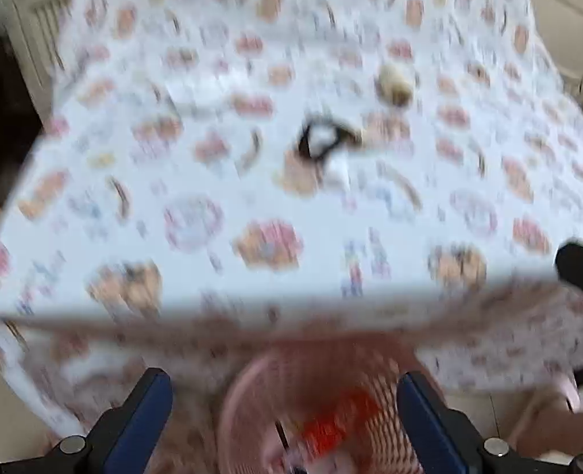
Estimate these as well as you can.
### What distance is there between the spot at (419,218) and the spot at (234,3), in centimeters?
They're about 31 cm apart.

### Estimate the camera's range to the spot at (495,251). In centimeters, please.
Depth: 18 cm.

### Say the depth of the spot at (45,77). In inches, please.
Approximately 19 in.

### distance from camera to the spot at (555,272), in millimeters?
The depth is 181 mm.

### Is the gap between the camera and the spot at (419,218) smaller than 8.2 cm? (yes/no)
No

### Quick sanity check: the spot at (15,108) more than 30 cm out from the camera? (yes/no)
Yes

